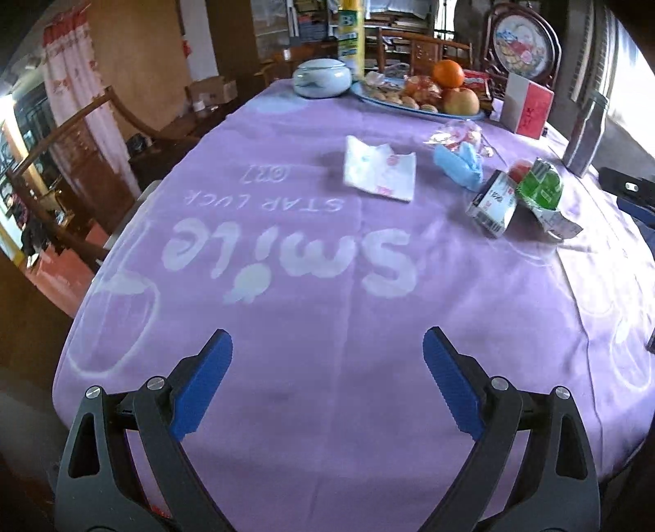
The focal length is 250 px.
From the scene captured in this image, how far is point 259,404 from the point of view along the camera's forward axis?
0.137 meters

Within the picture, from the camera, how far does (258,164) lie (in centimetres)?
30.3

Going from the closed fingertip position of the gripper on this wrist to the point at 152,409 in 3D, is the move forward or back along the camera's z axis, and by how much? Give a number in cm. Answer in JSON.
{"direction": "back", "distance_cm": 7.8}

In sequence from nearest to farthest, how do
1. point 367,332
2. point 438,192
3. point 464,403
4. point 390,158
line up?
1. point 464,403
2. point 367,332
3. point 438,192
4. point 390,158

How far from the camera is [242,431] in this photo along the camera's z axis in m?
0.126

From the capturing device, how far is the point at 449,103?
39.6 cm

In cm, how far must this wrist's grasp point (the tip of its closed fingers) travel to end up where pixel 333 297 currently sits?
5.4

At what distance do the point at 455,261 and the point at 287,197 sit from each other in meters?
0.177

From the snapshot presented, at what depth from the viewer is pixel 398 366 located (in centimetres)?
15.0

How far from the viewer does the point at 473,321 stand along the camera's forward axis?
164 mm

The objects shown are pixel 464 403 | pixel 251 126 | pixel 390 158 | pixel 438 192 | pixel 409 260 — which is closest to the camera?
pixel 464 403

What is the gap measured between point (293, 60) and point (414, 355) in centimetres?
213.3

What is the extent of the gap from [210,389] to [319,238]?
0.159 meters

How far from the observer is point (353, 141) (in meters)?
0.286

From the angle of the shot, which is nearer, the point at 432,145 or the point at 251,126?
the point at 432,145

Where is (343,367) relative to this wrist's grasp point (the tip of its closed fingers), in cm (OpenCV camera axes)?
(1.0, 3.3, 2.2)

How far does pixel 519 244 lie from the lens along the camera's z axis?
0.206 meters

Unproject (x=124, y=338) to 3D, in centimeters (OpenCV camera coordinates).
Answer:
(-17.7, 6.7, 15.9)

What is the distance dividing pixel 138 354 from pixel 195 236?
0.422ft

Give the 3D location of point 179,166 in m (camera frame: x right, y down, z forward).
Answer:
(-0.227, -0.146, 0.318)

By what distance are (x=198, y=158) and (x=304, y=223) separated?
0.773ft

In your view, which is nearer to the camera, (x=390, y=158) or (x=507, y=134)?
(x=390, y=158)

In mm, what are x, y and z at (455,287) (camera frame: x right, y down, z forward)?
(102, 20, 183)

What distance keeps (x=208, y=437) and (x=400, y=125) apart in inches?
18.65

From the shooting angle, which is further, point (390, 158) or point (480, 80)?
point (480, 80)

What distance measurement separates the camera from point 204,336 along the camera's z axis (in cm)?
16.7

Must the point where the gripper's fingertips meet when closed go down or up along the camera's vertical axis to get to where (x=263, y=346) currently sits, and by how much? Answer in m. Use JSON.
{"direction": "down", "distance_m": 0.023}
